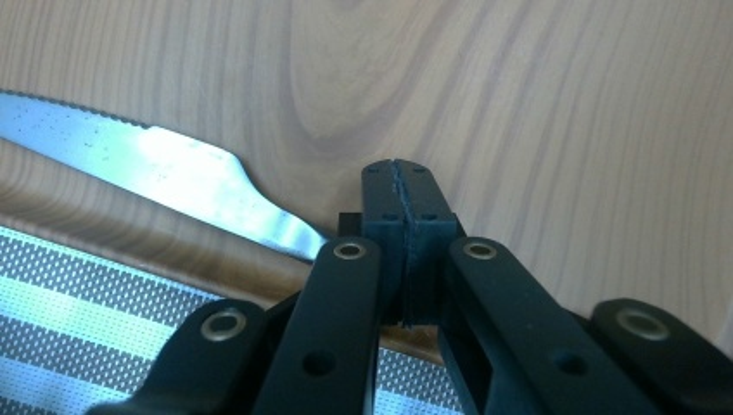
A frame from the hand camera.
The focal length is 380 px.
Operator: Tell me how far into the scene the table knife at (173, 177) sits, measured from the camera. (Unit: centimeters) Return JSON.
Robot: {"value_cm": 11.0}
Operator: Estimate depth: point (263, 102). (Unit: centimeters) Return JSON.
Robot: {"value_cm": 11.2}
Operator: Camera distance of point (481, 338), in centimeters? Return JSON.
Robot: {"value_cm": 6.0}
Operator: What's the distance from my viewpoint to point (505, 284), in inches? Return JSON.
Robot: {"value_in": 2.6}
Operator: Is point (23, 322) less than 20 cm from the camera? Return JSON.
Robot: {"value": true}
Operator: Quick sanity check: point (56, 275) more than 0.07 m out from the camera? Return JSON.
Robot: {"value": true}
